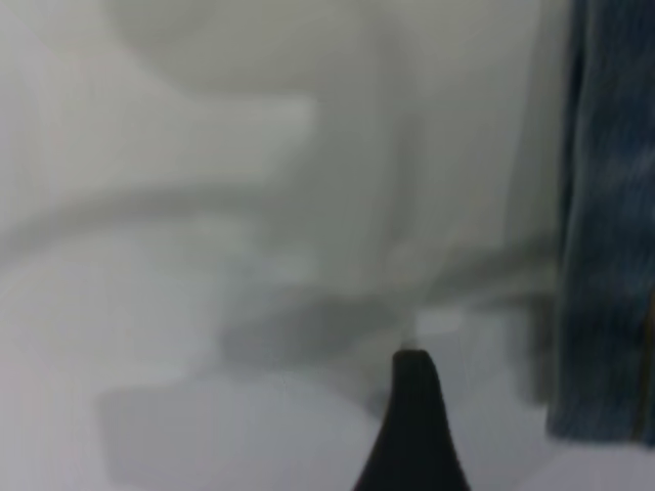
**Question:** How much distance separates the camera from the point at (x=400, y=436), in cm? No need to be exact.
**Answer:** 9 centimeters

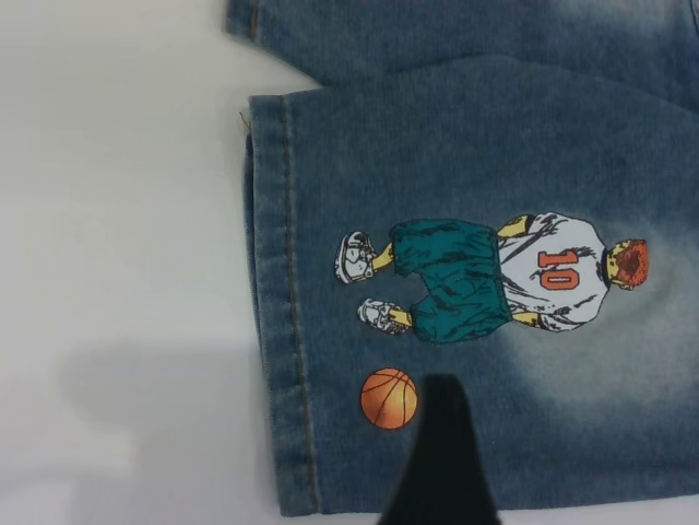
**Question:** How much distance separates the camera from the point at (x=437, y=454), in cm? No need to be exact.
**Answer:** 10 centimeters

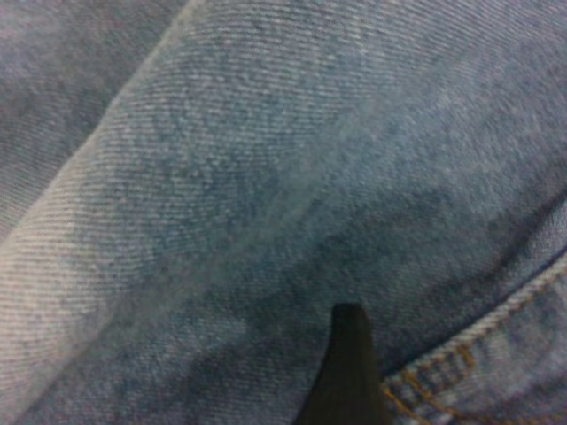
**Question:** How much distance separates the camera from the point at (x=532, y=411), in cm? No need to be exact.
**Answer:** 13 centimeters

